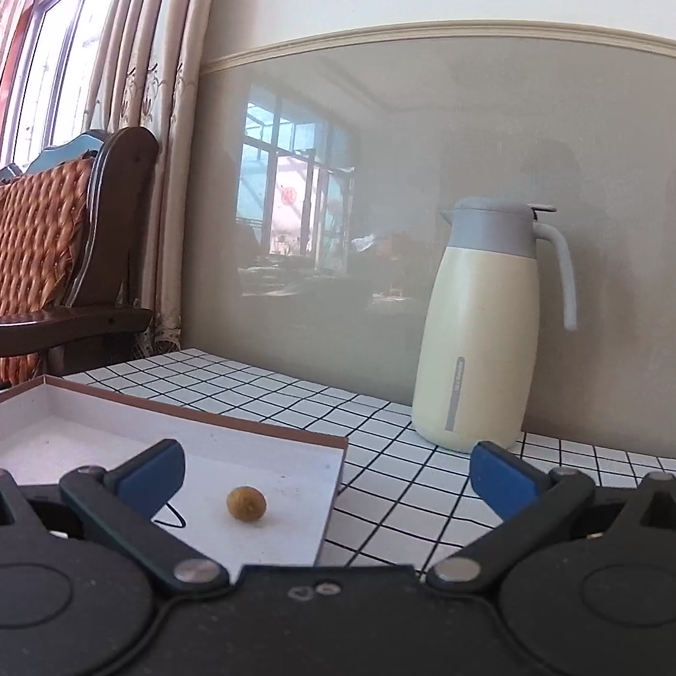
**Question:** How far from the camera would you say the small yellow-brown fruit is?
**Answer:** 296 millimeters

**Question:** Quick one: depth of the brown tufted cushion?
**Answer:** 802 millimeters

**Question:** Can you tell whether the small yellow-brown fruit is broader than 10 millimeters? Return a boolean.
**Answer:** true

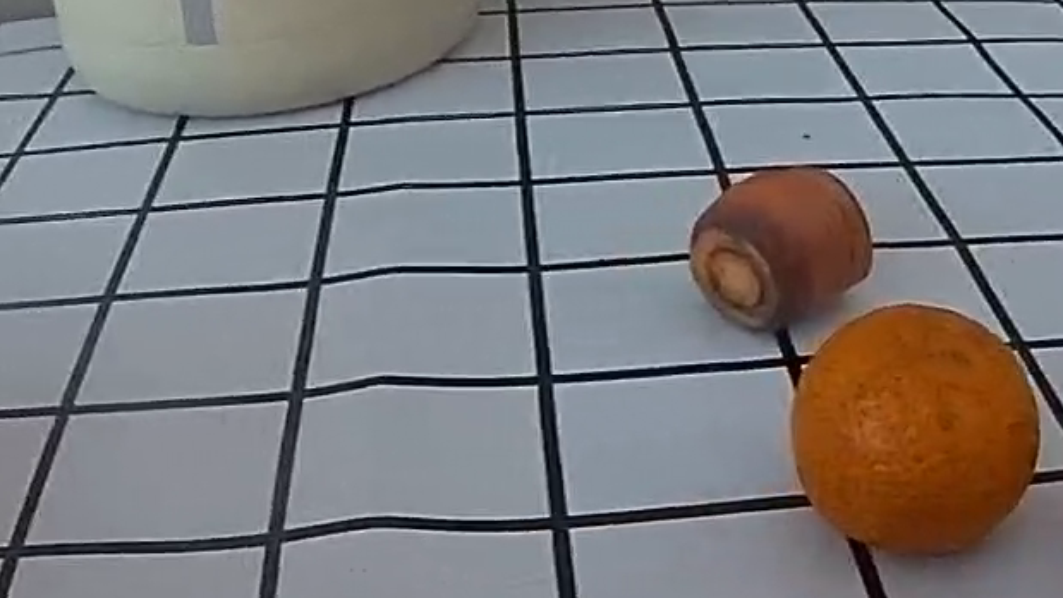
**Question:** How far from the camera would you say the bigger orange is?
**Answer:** 187 millimeters

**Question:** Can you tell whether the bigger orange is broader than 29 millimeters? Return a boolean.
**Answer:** true

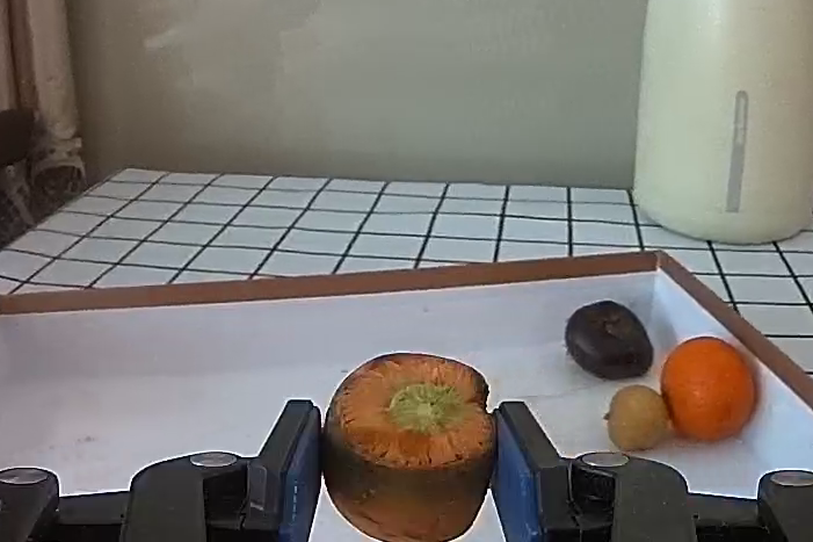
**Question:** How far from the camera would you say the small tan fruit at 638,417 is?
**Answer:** 333 millimeters

